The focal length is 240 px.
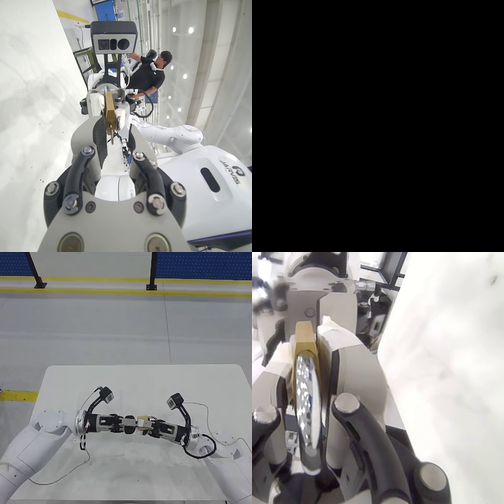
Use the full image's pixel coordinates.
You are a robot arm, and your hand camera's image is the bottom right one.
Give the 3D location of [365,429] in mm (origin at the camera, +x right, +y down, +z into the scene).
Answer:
(-5, 16, 82)

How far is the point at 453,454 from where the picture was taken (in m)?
0.316

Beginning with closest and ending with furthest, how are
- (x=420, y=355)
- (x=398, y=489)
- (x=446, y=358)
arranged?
(x=398, y=489), (x=446, y=358), (x=420, y=355)

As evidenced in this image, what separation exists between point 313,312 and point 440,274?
287 mm

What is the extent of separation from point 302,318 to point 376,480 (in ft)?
0.503

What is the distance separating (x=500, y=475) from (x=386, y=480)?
216 millimetres

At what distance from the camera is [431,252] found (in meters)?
0.445

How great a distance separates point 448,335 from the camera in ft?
1.185

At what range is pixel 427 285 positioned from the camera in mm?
445

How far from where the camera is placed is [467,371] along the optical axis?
0.316m

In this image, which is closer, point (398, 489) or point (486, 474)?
point (398, 489)

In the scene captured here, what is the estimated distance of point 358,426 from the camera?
0.270 ft

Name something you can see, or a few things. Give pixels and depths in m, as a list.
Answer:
- shiny shackle (308,409): 0.098 m

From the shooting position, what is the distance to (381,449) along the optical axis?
7.8 centimetres

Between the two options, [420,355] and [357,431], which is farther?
[420,355]

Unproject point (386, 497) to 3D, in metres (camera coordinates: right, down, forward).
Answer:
(0.002, 0.030, 0.067)

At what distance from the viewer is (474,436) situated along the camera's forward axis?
0.290 metres
